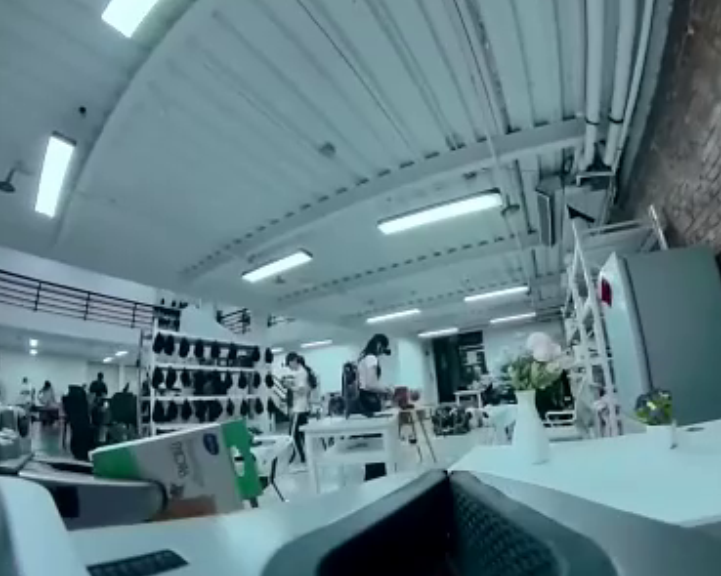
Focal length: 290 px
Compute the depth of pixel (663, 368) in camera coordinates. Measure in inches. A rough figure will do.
It's 32 inches away.

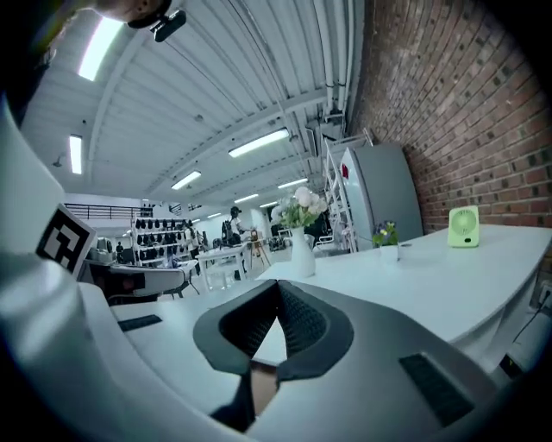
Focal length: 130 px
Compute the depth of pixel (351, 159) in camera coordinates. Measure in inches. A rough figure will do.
It's 39 inches away.

